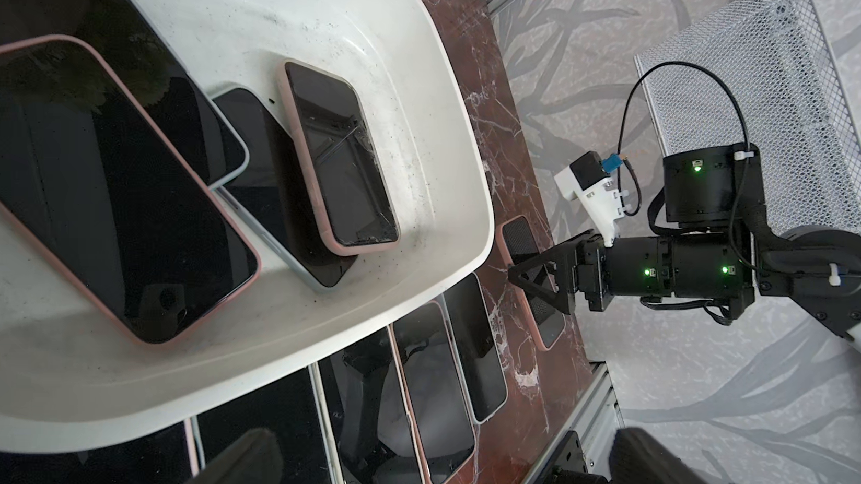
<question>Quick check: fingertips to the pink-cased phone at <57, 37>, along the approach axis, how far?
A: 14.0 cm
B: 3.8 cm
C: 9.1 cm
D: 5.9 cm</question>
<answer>A</answer>
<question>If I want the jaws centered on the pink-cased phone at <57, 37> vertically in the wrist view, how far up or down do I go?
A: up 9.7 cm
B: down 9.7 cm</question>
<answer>A</answer>
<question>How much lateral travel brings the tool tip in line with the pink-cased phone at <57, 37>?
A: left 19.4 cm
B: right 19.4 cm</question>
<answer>A</answer>
